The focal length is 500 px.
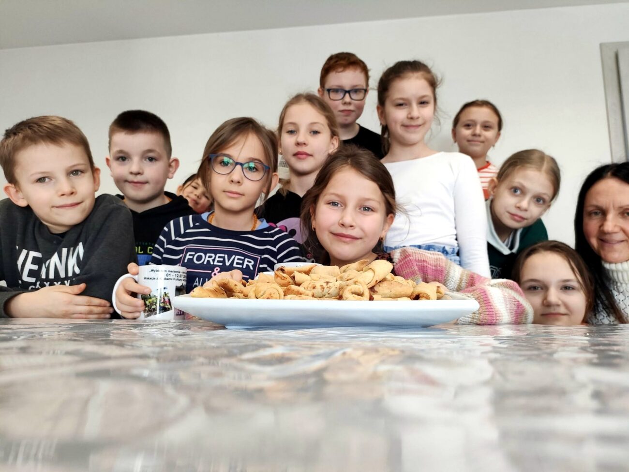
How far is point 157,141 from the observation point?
5.85 feet

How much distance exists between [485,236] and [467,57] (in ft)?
6.67

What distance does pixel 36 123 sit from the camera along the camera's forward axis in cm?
117

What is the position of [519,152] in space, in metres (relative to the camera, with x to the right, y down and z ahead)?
(0.85, -0.35, 2.07)

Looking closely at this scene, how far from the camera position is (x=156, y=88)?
135 inches

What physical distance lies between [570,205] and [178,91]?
2.62m

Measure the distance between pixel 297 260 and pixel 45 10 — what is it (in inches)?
116

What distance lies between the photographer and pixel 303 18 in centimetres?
319

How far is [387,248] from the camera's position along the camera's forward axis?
141 cm

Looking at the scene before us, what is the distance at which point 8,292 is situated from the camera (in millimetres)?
965

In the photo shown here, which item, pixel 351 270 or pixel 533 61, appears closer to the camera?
pixel 351 270

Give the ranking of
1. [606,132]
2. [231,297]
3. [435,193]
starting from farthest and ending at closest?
[606,132] → [435,193] → [231,297]

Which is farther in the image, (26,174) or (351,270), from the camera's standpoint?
(26,174)

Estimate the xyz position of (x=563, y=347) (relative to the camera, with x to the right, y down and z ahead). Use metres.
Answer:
(0.12, 0.05, 0.24)

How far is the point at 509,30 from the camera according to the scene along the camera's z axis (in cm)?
306

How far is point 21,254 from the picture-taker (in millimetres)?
1141

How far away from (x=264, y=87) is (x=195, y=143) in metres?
0.60

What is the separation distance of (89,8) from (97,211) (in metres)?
2.55

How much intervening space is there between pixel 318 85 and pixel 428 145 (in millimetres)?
822

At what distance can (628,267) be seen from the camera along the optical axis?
124 centimetres

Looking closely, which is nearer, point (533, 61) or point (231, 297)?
point (231, 297)

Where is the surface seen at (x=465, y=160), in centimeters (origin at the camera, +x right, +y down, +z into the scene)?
(46, -23, 152)

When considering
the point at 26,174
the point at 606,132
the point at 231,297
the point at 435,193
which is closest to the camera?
the point at 231,297
